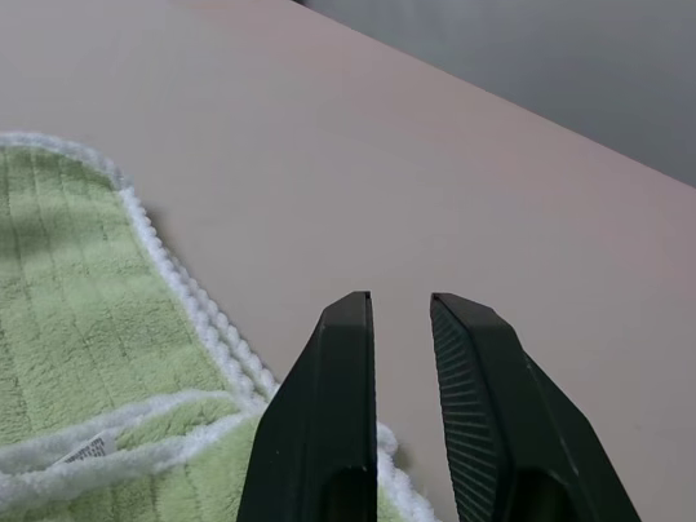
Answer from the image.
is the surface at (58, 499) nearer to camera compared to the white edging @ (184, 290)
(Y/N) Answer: Y
